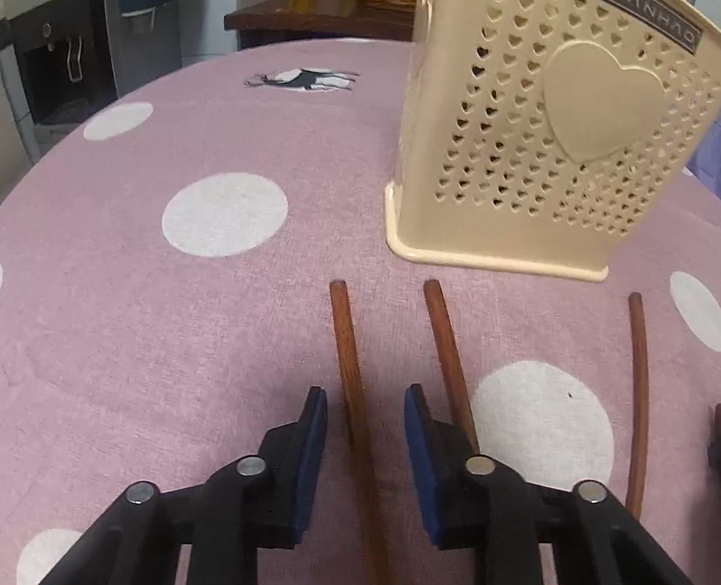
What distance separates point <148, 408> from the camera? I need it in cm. 12.2
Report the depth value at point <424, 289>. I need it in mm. 167
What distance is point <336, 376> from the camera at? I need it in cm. 14.0
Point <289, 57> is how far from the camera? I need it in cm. 36.4
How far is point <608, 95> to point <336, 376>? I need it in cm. 15.0
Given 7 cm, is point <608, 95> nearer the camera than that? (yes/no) No.
